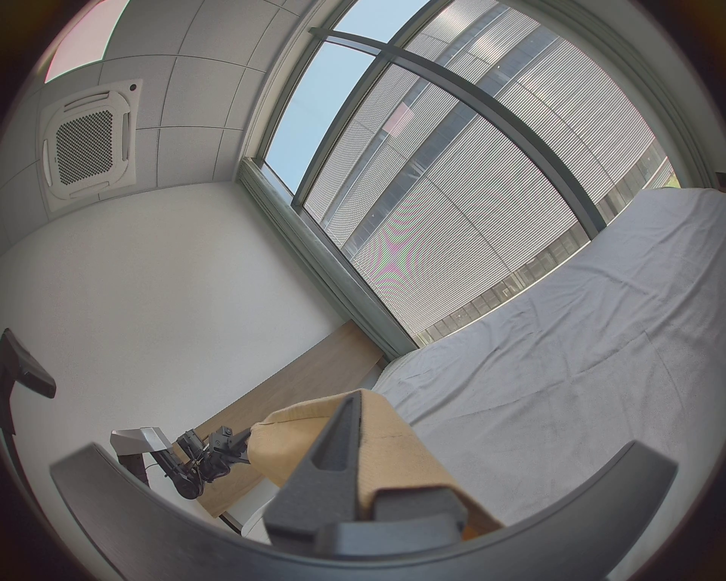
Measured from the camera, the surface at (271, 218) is 1.7 m away.
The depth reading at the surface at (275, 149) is 1.7 m.
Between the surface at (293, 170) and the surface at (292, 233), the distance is 0.7 m.
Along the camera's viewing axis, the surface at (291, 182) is 1.8 m out.
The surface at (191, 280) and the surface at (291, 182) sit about 1.3 m from each other.
